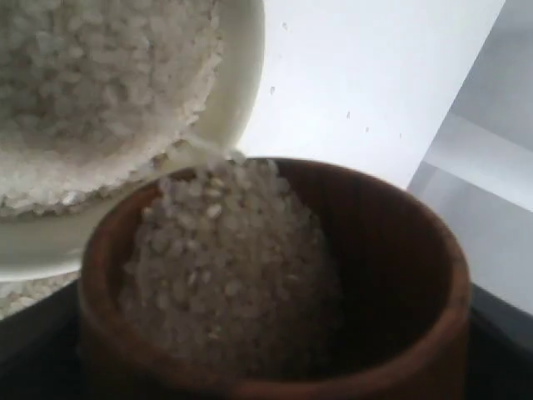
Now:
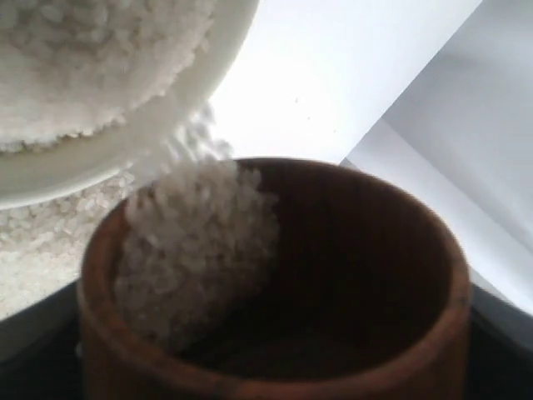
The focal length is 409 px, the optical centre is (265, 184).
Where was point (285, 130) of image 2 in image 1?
[343, 149]
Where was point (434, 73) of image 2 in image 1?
[495, 51]
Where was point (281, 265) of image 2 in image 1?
[339, 269]
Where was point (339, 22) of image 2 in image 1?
[366, 29]
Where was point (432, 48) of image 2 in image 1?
[482, 27]
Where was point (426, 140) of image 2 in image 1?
[508, 121]
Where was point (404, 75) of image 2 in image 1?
[459, 62]
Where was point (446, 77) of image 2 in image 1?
[510, 51]
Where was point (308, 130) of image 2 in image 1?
[369, 143]
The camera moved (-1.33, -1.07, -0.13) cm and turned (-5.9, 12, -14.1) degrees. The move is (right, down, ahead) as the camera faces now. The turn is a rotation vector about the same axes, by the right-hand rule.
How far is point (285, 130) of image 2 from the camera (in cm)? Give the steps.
Same point in image 1: (343, 149)
Lens distortion: small
With the camera's turn undone = (343, 149) rotated by (5.9, -12, 14.1) degrees = (269, 117)
Disparity in x = 269 - 285 = -16 px
Pixels from centre = 269 - 265 = 4 px
Depth = (focal length * move right - pixels from centre * move ahead) / disparity = (409 * (-1.33) - 4 * (-0.13)) / (-16) = (-543.97 - (-0.52)) / (-16) = -543.45 / (-16) = 34.0 cm
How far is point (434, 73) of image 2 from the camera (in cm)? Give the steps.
Same point in image 1: (495, 51)
Lens distortion: small
With the camera's turn undone = (495, 51) rotated by (5.9, -12, 14.1) degrees = (426, 65)
Disparity in x = 426 - 434 = -8 px, too small to triangulate
Depth by eye ≈ 58.1 cm
